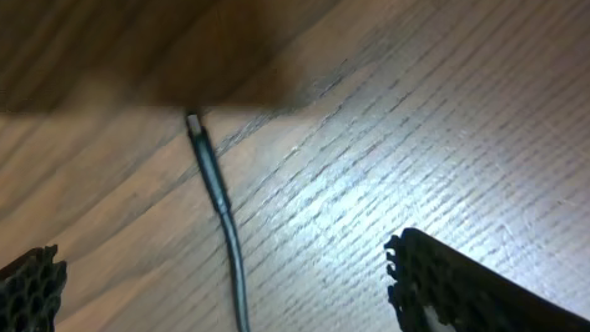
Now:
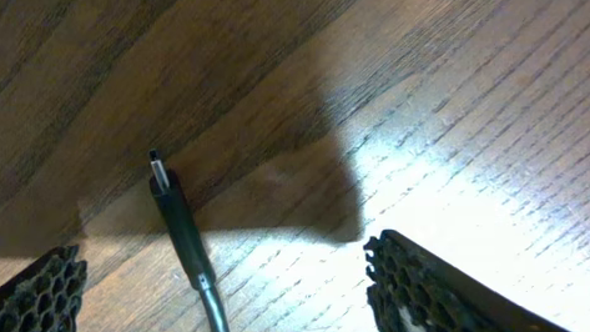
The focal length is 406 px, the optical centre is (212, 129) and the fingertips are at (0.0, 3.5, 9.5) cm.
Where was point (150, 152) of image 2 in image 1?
[188, 110]
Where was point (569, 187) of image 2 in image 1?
[495, 148]
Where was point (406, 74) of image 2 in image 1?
[367, 61]
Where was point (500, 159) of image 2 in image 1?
[441, 125]
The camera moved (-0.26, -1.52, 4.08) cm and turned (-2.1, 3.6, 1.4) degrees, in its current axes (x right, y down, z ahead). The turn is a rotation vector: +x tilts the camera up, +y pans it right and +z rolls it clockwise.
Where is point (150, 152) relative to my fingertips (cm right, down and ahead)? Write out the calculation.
Same point in image 1: (188, 110)
Lens distortion: small
Without the rotation = (188, 110) rotated by (2.1, -3.6, -1.4) degrees = (162, 96)
Shift in y = 96 - 152 = -56 px
Pixels from centre = 96 - 129 = -33 px
Depth = (focal length * move down - pixels from centre * move ahead) / shift = (406 * (-1.52) - (-33) * 4.08) / (-56) = (-617.12 - (-134.64)) / (-56) = -482.48 / (-56) = 8.6 cm
Right of the camera = (x - centre x) * depth / focal length = (150 - 212) * 8.6 / 406 = -1.3 cm
Down from the camera = (y - centre y) * depth / focal length = (152 - 129) * 8.6 / 406 = 0.5 cm
From the fingertips = (right, down, depth) - fingertips = (-1.3, 0.5, 8.6) - (0.0, 3.5, 9.5) = (-1.3, -3.0, -0.9) cm
Between the fingers? no
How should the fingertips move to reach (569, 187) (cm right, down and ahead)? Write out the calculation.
Same point in image 1: (495, 148)
Lens distortion: small
Without the rotation = (495, 148) rotated by (2.1, -3.6, -1.4) degrees = (459, 126)
Shift in x = 459 - 569 = -110 px
Pixels from centre = 459 - 212 = 247 px
Depth = (focal length * move right - pixels from centre * move ahead) / shift = (406 * (-0.26) - 247 * 4.08) / (-110) = (-105.56 - 1007.76) / (-110) = -1113.32 / (-110) = 10.1 cm
Right of the camera = (x - centre x) * depth / focal length = (569 - 212) * 10.1 / 406 = 8.9 cm
Down from the camera = (y - centre y) * depth / focal length = (187 - 129) * 10.1 / 406 = 1.4 cm
From the fingertips = (right, down, depth) - fingertips = (8.9, 1.4, 10.1) - (0.0, 3.5, 9.5) = (8.9, -2.1, 0.6) cm
Between the fingers? no
